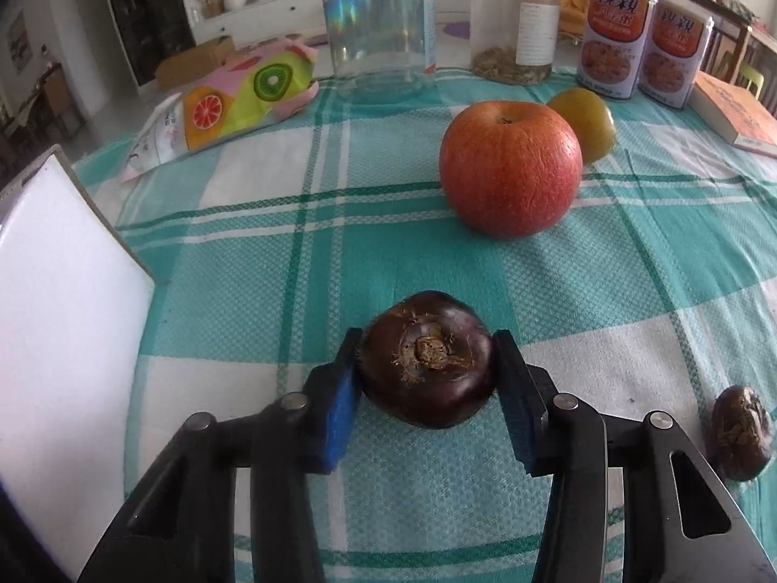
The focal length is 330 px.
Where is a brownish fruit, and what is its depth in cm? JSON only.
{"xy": [426, 370], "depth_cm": 9.2}
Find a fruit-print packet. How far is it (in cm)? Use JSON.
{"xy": [265, 86], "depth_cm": 21.3}
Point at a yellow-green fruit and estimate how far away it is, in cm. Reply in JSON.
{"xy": [582, 107], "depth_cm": 16.5}
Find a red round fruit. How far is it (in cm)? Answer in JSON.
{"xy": [510, 158], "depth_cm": 12.3}
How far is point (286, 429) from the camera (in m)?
0.064
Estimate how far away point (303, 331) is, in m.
0.130
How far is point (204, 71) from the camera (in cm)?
172.0
